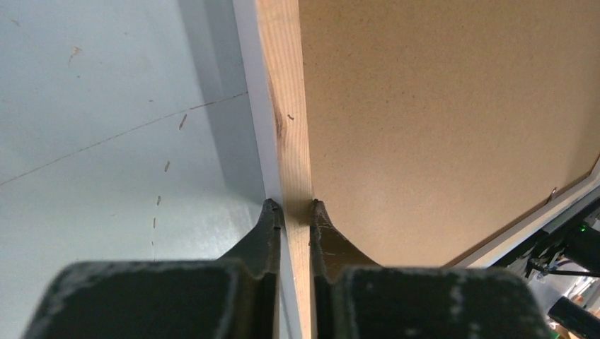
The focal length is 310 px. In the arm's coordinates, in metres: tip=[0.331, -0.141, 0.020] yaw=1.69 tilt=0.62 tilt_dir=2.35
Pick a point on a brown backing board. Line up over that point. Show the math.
Brown backing board: pixel (453, 84)
Going straight down, the gripper lands at: (298, 208)
Error right in the image: about 0.109 m
Error up in the image: about 0.046 m
Image right, in the arm's axes = (cos(yaw), sin(yaw)) = (cos(1.69), sin(1.69)) = (-0.119, 0.993)
Image up, in the arm's axes = (-sin(yaw), cos(yaw)) = (-0.993, -0.119)
Move = error right * image right + error up * image up = 0.109 * (-0.119, 0.993) + 0.046 * (-0.993, -0.119) = (-0.059, 0.103) m
Goal = tip + move = (0.331, -0.141) + (-0.059, 0.103) = (0.272, -0.038) m
Length of the move = sqrt((-0.059)^2 + 0.103^2) = 0.119 m
Lined up before moving (within 0.02 m)? 0.119 >= 0.02, so no
